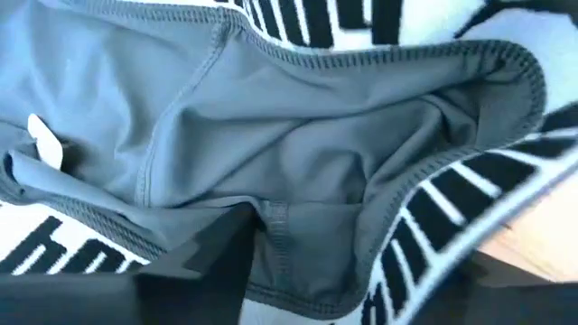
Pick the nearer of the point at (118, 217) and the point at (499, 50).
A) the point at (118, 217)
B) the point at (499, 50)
B)
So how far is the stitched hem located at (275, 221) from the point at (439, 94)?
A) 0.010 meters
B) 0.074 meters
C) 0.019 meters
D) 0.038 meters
B)
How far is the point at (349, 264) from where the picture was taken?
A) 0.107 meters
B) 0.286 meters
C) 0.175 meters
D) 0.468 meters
A)
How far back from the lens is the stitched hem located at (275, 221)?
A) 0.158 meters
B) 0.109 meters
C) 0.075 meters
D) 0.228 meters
B)
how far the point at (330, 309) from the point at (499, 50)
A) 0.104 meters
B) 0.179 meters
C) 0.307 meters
A)
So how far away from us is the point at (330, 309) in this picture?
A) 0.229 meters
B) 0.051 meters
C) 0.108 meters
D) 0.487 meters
C)
